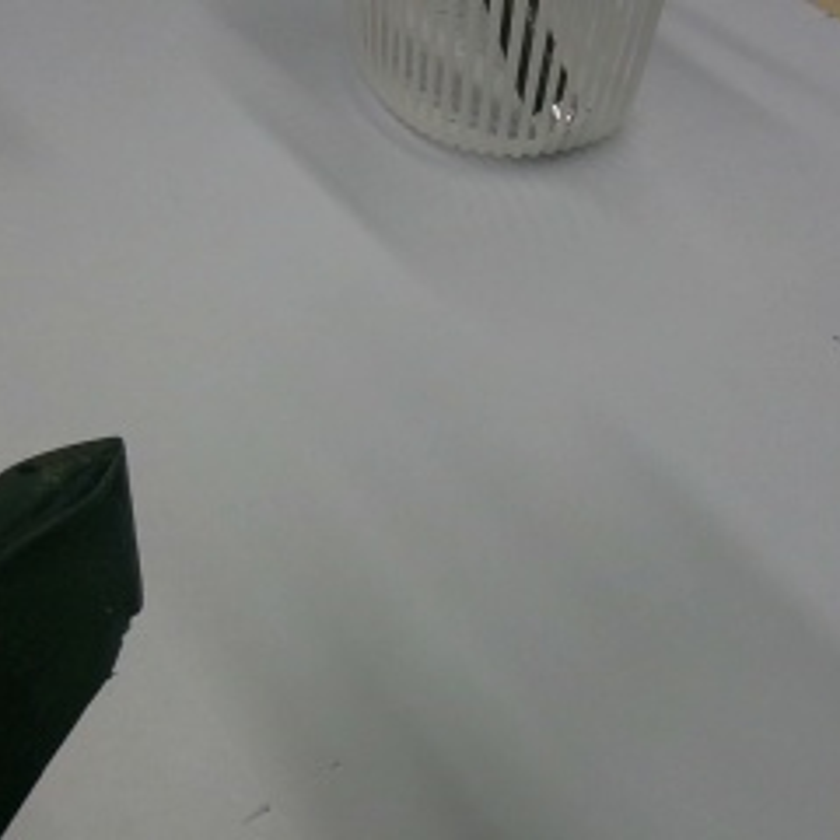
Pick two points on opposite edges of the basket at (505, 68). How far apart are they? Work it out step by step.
True span: about 10.1 cm
Edges: (369, 78), (638, 78)
Span in pixels = 638 - 369 = 269 px
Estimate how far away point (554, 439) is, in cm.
22.1
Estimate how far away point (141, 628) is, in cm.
18.9
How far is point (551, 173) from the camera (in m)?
0.284
